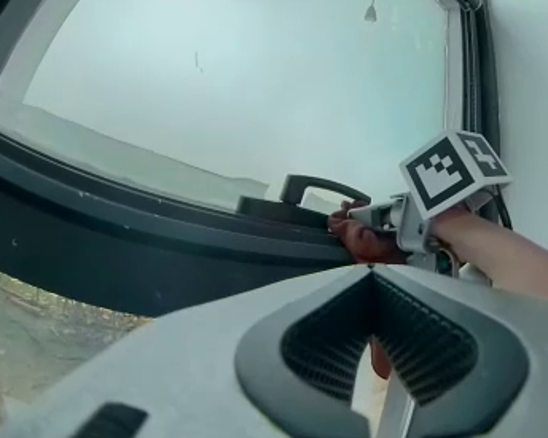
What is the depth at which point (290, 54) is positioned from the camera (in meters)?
0.304

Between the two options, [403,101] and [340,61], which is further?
[403,101]

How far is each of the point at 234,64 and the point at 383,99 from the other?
10.67 inches

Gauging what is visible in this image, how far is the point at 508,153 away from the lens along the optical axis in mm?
375

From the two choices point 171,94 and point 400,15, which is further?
point 400,15

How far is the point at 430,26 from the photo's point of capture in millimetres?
411

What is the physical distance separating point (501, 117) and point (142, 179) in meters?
0.740

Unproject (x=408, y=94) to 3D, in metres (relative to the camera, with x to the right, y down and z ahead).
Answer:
(0.267, -0.252, 0.395)

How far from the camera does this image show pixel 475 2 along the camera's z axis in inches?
13.39

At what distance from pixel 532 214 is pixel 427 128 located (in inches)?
12.44

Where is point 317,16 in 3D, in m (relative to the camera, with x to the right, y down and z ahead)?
(0.048, -0.330, 0.308)

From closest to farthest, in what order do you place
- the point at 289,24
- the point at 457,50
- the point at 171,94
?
the point at 171,94 → the point at 289,24 → the point at 457,50

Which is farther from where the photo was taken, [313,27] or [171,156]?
[313,27]

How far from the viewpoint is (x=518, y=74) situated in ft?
1.073

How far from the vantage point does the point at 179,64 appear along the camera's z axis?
0.860 feet

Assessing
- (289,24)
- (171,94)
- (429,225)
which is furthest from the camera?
(289,24)

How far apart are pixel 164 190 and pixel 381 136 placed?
0.342 metres

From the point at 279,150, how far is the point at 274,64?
0.124 m

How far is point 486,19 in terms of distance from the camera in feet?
1.181

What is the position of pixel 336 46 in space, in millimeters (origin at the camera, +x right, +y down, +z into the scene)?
(88, -285, 327)

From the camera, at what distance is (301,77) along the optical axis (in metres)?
0.314

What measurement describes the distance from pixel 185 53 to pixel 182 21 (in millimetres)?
46

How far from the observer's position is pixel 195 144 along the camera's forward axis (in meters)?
0.283
